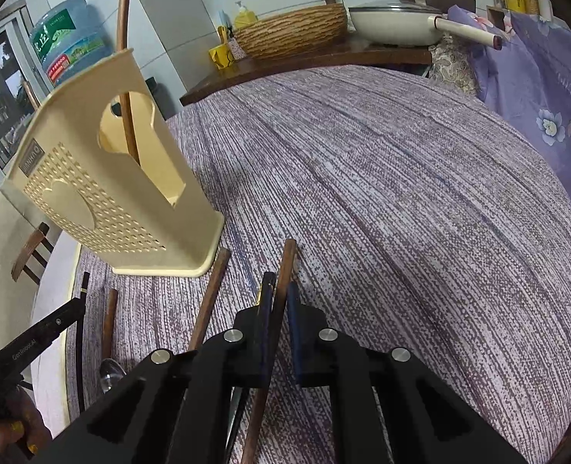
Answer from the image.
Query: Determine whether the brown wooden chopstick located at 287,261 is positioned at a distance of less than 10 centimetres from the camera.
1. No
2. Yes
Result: 1. No
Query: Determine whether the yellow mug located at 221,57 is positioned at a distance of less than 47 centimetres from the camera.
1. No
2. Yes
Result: 1. No
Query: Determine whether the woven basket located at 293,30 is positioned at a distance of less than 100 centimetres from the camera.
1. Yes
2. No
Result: 1. Yes
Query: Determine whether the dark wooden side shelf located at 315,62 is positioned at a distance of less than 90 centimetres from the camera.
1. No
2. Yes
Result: 2. Yes
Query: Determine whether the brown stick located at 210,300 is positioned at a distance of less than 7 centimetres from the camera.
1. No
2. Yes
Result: 1. No
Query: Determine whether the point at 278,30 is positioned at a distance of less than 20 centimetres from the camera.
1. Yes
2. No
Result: 2. No
